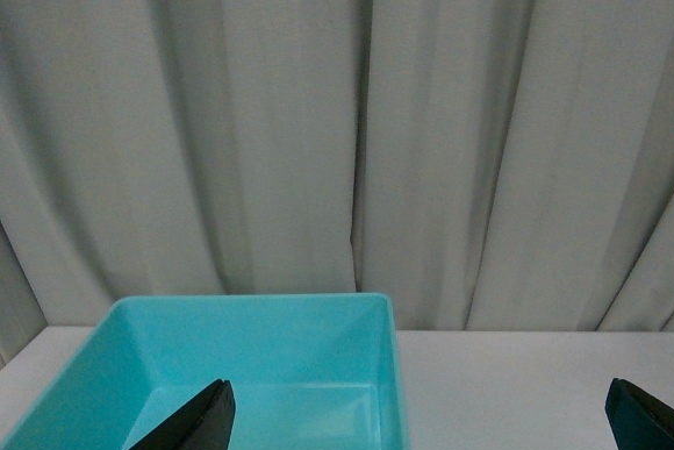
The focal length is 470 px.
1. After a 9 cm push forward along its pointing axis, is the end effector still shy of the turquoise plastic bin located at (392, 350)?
yes
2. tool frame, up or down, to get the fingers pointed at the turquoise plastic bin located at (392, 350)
down
